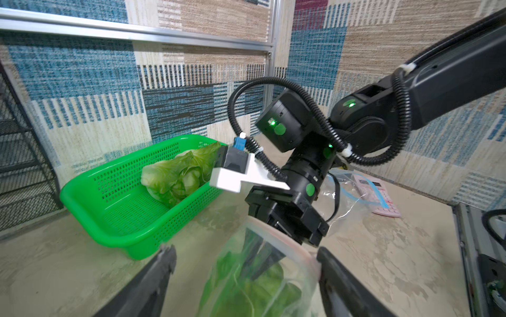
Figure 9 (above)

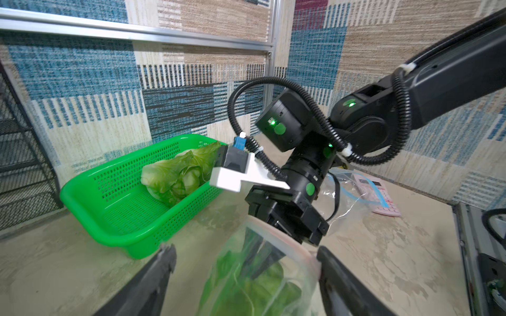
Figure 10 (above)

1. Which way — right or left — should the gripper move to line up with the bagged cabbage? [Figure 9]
left
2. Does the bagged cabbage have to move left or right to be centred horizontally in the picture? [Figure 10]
right
